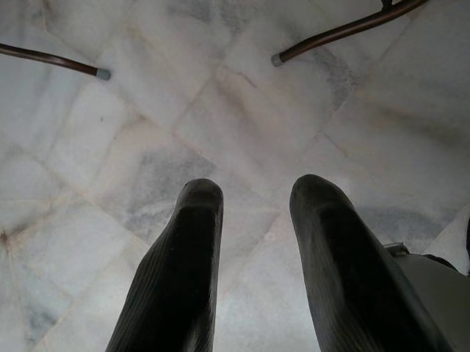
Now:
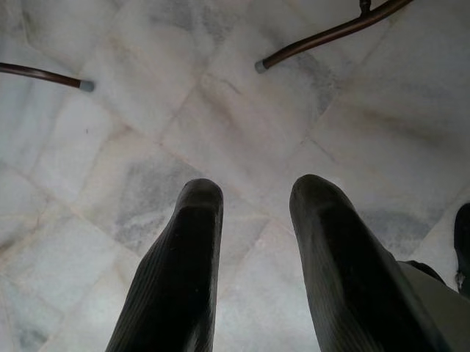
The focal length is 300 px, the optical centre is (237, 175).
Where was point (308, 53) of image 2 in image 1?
[326, 47]
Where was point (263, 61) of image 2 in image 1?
[279, 55]
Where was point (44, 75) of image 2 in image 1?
[62, 62]
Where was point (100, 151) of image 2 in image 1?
[114, 139]
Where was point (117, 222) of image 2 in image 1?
[128, 210]
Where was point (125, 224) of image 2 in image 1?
[136, 212]
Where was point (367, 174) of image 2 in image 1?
[380, 172]
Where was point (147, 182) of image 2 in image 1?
[159, 171]
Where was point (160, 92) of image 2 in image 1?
[175, 83]
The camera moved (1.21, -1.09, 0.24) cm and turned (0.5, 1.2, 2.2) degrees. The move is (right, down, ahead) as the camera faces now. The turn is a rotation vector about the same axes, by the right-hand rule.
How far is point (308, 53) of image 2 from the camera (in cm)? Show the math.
In image 1: (326, 47)
Lens distortion: small
Corrected for the turn = (326, 47) rotated by (-0.5, -1.2, -2.2) degrees = (314, 48)
Parallax in x = 314 - 308 = 6 px, too small to triangulate
Estimated depth ≈ 65.6 cm
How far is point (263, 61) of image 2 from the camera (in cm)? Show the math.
In image 1: (279, 55)
Lens distortion: small
Corrected for the turn = (279, 55) rotated by (-0.5, -1.2, -2.2) degrees = (268, 57)
Parallax in x = 268 - 263 = 5 px, too small to triangulate
Estimated depth ≈ 64.6 cm
